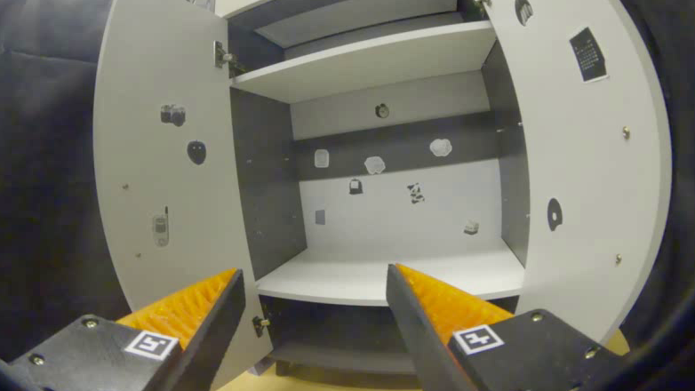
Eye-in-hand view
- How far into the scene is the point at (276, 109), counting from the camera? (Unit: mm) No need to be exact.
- Somewhere near 668 millimeters.
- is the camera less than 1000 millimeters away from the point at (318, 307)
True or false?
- True.
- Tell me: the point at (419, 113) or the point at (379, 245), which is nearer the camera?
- The point at (419, 113).
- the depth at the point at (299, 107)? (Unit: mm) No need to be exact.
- Close to 745 millimeters.
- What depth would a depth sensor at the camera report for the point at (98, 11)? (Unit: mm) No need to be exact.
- The depth is 451 millimeters.
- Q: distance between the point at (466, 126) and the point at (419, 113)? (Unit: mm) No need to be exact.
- It's about 121 millimeters.
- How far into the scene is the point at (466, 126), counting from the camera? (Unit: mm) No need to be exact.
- The camera is 627 millimeters from the point at (466, 126).
